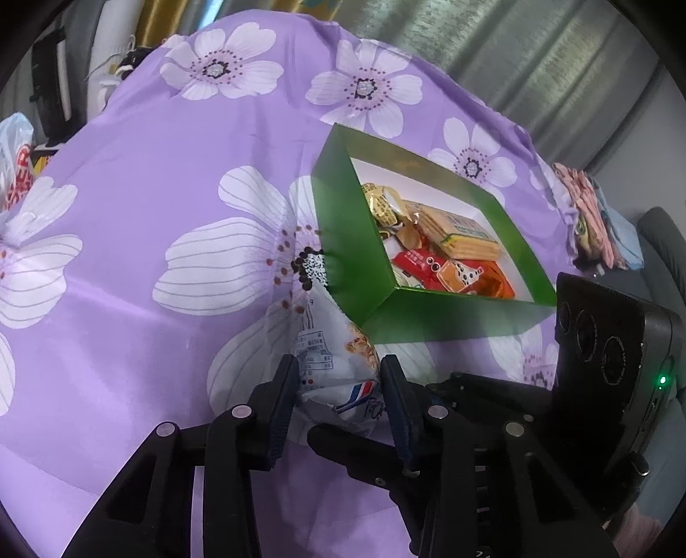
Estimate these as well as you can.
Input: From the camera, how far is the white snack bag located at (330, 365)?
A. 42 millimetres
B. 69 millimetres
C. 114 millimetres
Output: C
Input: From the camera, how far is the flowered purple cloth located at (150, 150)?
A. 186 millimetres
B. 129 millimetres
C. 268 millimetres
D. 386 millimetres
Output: A
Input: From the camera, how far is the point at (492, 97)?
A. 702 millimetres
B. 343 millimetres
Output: A
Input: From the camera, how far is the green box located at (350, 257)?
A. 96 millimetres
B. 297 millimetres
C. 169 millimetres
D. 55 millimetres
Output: C
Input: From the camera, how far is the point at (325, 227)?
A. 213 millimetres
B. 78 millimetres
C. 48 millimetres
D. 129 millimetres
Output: A
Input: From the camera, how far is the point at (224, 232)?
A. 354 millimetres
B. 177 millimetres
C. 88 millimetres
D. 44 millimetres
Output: B
